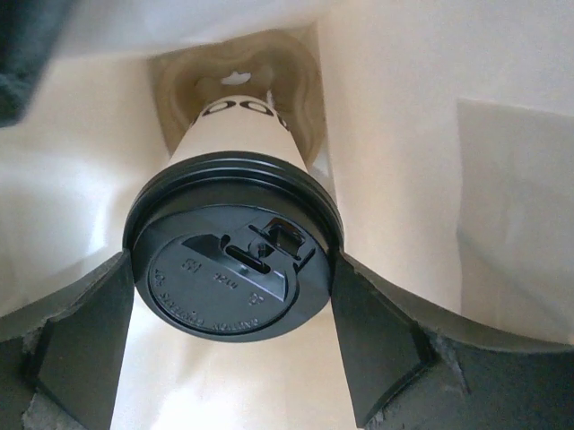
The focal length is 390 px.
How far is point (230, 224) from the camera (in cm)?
13.0
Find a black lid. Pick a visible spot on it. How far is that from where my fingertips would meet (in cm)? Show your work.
Where the fingertips would meet: pixel (233, 260), depth ≈ 15.0 cm
Black lid: pixel (232, 235), depth ≈ 13.2 cm
Forward = object depth - fingertip depth = 13.2 - 15.0 = -1.8 cm
Right of the fingertips ≈ 0.0 cm
Down from the fingertips ≈ -1.0 cm
Total distance = √(forward² + right² + down²) = √((-1.8)² + 0.0² + (-1.0)²) = 2.1 cm
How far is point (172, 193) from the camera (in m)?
0.137
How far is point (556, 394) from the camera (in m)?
0.048
